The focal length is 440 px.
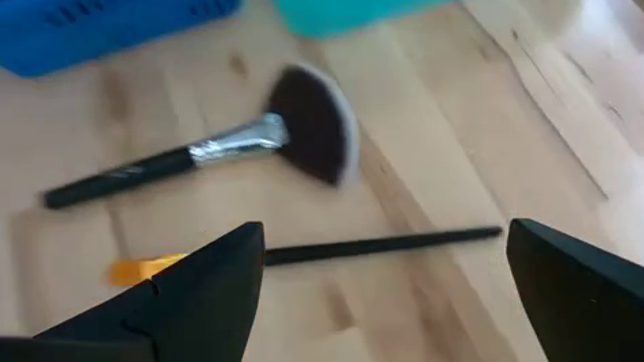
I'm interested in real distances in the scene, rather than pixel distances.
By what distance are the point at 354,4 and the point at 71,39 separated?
14.9 centimetres

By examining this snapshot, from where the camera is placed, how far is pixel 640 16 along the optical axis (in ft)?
0.86

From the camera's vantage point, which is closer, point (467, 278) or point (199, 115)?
point (467, 278)

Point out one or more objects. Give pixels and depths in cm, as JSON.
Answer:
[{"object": "thin brush", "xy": [385, 244], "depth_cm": 20.7}, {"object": "fan brush", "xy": [217, 149], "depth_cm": 22.4}]

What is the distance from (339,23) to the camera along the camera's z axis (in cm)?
25.1

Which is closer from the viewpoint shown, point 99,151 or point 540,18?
point 99,151

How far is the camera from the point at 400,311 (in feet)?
0.65

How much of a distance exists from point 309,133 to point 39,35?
140mm

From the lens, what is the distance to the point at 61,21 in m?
0.22

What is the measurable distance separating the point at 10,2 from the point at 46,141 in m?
0.07

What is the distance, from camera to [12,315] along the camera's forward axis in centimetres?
20.2

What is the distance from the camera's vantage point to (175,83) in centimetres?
24.8

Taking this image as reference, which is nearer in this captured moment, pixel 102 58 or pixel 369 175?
pixel 369 175

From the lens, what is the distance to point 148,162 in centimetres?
21.9

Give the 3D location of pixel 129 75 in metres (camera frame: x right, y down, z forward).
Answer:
(-0.106, -0.059, 0.251)

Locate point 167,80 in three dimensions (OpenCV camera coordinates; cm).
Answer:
(-8.5, -5.6, 24.9)

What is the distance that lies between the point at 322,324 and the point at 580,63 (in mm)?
211

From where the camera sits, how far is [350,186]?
222 mm
